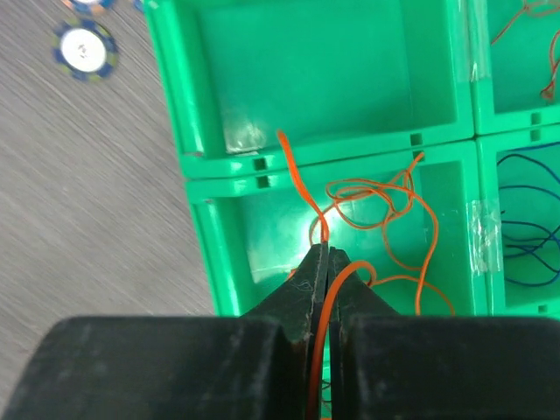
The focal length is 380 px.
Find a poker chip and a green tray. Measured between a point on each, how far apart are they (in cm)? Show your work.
Poker chip: at (83, 44), depth ≈ 25.5 cm
Green tray: at (341, 72), depth ≈ 27.7 cm
Difference across the image ≈ 17.7 cm
Depth difference = 27.7 - 25.5 = 2.2 cm
Straight-line distance = √(difference across the image² + depth difference²) = √(17.7² + 2.2²) = 17.8 cm
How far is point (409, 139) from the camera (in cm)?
21.5
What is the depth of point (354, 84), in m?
0.279
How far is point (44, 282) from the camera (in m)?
0.284
